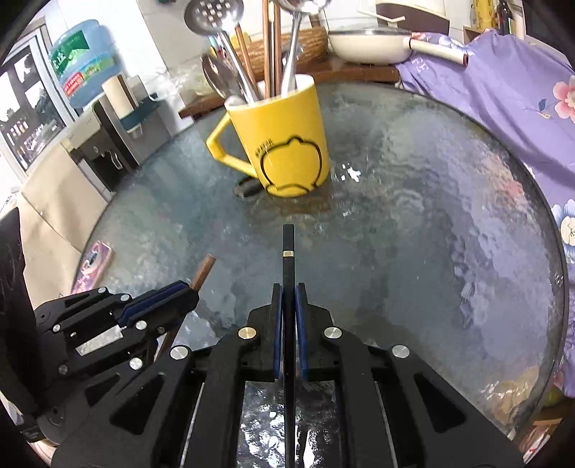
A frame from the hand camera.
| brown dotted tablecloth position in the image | no brown dotted tablecloth visible |
